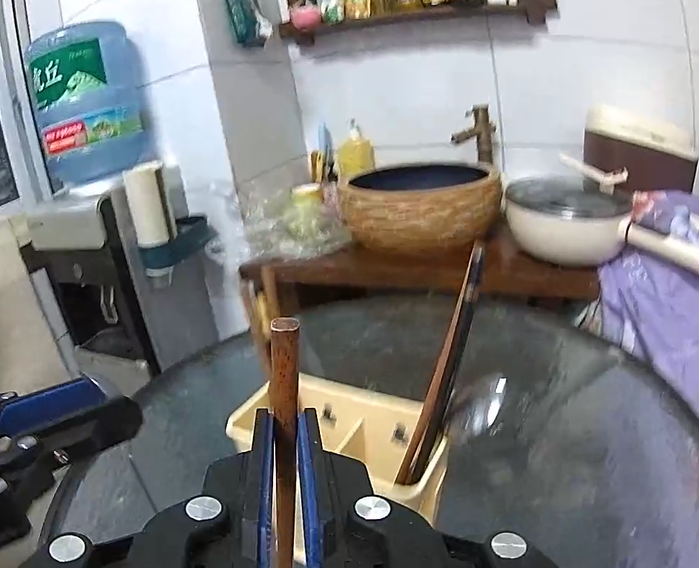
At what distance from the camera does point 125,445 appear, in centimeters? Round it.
Roughly 48 centimeters.
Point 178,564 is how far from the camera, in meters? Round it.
I'd estimate 0.06 meters.
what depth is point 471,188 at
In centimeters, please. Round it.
Around 86 centimeters.
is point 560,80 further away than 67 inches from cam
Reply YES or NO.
NO
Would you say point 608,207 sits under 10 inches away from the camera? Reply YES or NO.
NO
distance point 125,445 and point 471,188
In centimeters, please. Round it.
About 76 centimeters apart.
